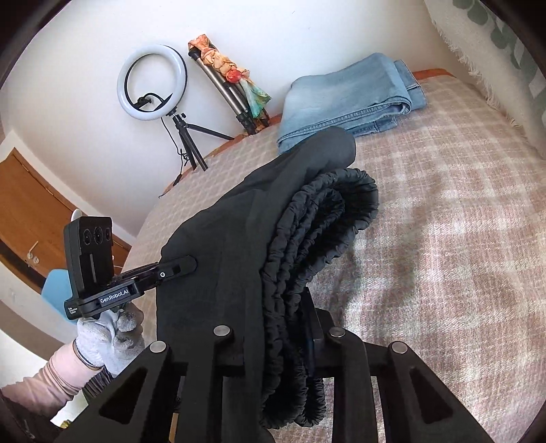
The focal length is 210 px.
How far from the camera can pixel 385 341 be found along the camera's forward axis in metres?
0.127

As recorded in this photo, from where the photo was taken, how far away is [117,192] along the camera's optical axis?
1.104 m

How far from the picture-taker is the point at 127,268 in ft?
2.056

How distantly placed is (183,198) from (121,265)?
1.599 m

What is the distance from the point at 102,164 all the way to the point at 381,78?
1331 millimetres

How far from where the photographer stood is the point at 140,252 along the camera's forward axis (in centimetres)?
58.4

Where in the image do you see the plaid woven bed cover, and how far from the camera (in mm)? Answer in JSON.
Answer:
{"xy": [444, 239], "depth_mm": 136}

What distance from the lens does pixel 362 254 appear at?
0.588 feet

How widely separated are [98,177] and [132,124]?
0.706 meters

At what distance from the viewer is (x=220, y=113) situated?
1.815 feet

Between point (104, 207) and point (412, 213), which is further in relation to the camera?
point (104, 207)

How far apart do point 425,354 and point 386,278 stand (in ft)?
0.237

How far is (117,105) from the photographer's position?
0.517m

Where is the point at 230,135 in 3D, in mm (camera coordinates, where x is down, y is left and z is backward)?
(-326, 147, -623)

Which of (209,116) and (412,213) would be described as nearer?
(412,213)

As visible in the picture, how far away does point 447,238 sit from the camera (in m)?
0.135

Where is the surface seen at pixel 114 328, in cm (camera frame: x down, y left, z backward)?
(10.8, 18.6, -17.3)

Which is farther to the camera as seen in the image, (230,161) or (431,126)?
(230,161)
